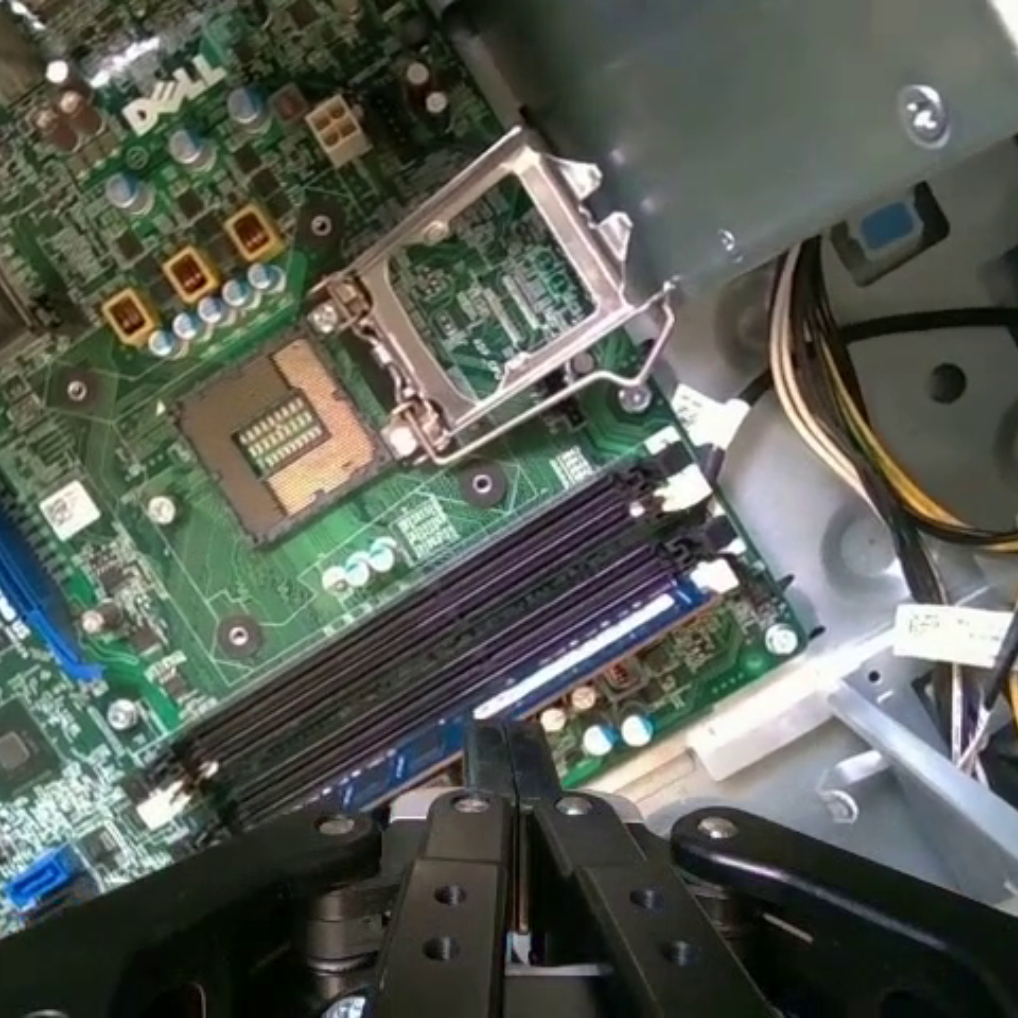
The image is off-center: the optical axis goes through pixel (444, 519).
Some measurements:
Question: Please state where the ram is relative to the camera as three numbers (x, y, z) in centimeters, using axes x right, y forward, z up.
Answer: 3.2, 19.5, -3.2

Question: Could you estimate the x, y, z coordinates of the processor socket relative to the camera? I'd like them in centimeters, and the axes are x right, y forward, z up.
Answer: -4.1, 21.2, 2.1

